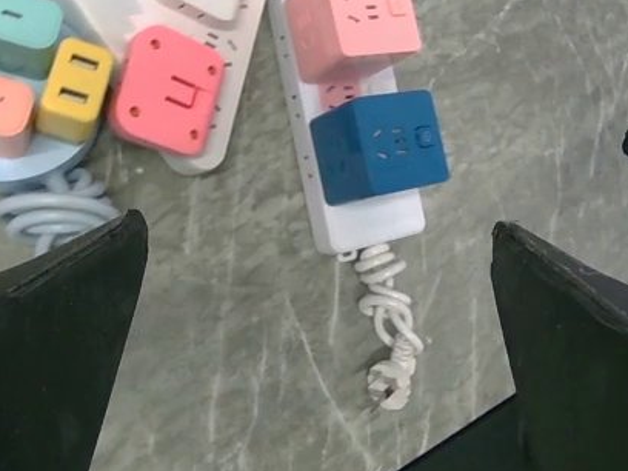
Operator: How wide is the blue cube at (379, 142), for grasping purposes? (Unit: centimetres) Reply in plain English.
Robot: The estimated width of the blue cube at (379, 142) is 7.9 cm.
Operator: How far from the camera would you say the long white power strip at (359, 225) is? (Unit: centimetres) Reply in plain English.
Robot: The distance between the lens and the long white power strip at (359, 225) is 40.6 cm.
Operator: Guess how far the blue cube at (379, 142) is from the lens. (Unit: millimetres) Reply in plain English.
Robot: Looking through the camera, the blue cube at (379, 142) is about 353 mm away.
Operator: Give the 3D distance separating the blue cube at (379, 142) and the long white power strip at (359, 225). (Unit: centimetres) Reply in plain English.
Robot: Straight-line distance, the blue cube at (379, 142) to the long white power strip at (359, 225): 7.7 cm.
